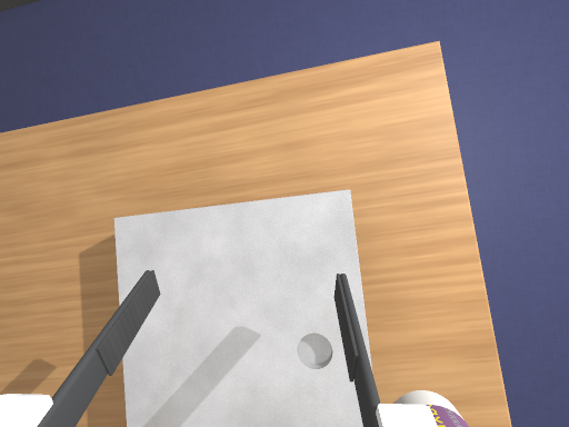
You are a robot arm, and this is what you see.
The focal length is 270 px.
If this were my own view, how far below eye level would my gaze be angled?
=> 82 deg.
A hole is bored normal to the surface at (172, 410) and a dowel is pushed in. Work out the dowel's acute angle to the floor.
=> 90 deg.
